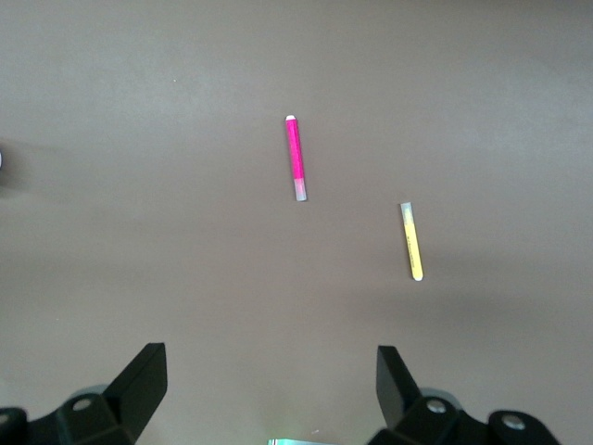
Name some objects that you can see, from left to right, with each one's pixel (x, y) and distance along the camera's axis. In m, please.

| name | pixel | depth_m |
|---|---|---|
| pink marker | [291, 123] | 0.556 |
| yellow marker | [410, 229] | 0.584 |

